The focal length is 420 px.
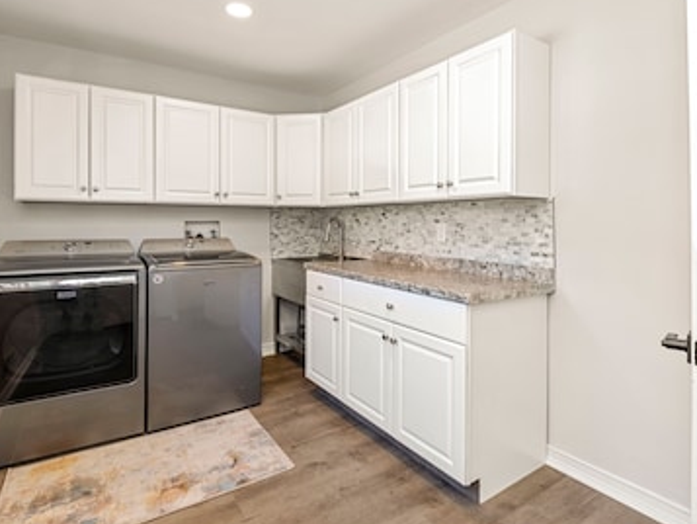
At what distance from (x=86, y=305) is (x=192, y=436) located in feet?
3.09

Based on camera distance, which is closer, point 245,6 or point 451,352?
point 451,352

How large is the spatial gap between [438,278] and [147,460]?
5.86 feet

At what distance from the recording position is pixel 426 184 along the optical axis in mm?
2413

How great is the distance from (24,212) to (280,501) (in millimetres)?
2477

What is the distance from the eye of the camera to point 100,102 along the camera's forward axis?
8.71 feet

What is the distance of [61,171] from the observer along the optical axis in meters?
2.60

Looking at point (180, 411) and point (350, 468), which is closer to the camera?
point (350, 468)

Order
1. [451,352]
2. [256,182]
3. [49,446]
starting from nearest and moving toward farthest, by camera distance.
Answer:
[451,352] → [49,446] → [256,182]

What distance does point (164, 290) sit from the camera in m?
2.50

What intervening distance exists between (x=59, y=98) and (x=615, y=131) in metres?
3.12

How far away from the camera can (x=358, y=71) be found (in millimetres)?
3337

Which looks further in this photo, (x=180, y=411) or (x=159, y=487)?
(x=180, y=411)

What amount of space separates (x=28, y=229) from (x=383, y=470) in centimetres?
271

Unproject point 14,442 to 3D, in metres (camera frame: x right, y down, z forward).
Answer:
(-1.67, 0.88, 2.15)

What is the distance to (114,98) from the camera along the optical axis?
8.83ft

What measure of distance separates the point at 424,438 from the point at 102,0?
2854 mm

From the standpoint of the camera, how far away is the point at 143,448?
2347mm

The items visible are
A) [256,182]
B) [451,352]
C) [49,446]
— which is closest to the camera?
[451,352]

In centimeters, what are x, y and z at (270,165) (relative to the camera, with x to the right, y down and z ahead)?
(-64, -80, 335)

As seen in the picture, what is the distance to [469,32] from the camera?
2.46 m

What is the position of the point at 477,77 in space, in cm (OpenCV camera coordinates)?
(65, -94, 206)

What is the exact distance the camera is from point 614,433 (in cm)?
196
